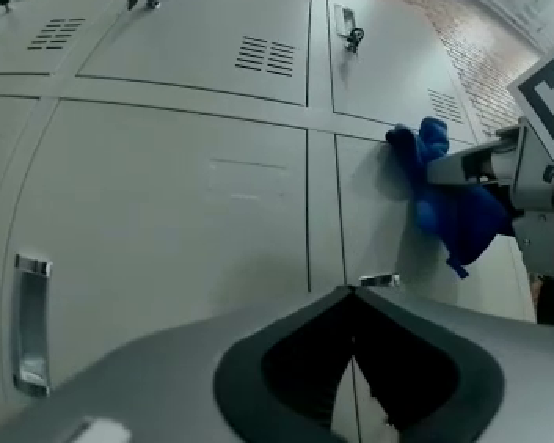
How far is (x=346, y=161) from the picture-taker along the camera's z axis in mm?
227

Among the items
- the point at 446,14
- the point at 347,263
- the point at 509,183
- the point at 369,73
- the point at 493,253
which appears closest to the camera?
the point at 509,183

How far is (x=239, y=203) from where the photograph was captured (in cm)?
20.2

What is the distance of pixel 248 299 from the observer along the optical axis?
0.18m

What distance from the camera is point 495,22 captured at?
74.02 inches

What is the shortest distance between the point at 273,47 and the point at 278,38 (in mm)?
24

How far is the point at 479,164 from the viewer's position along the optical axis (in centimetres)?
13.9

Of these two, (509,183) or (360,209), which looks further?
(360,209)

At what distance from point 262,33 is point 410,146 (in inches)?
9.46

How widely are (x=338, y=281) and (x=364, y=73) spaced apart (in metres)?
0.28

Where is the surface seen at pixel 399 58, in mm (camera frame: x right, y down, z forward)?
(190, -271, 297)

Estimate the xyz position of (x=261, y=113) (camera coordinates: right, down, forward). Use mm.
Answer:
(-20, -105, 226)

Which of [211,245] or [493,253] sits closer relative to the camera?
[211,245]

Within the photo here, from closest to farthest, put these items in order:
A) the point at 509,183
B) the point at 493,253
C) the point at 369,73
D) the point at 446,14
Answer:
the point at 509,183 → the point at 493,253 → the point at 369,73 → the point at 446,14

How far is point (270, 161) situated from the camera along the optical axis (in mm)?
215

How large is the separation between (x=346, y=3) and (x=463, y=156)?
40.0 cm

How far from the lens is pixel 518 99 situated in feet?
0.28

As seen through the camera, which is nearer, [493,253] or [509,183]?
[509,183]

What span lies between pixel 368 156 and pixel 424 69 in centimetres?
25.8

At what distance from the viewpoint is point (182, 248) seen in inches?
7.38

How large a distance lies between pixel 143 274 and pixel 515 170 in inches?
10.61

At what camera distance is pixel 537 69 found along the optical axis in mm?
68

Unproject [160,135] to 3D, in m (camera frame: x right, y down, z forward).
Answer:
(-0.107, -0.071, 0.206)
